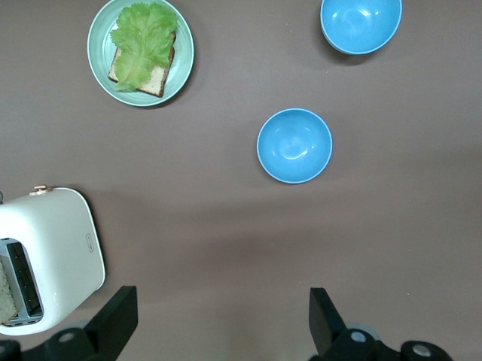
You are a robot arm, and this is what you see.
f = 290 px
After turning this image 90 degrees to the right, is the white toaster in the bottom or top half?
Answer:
top
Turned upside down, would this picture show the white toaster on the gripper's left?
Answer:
no
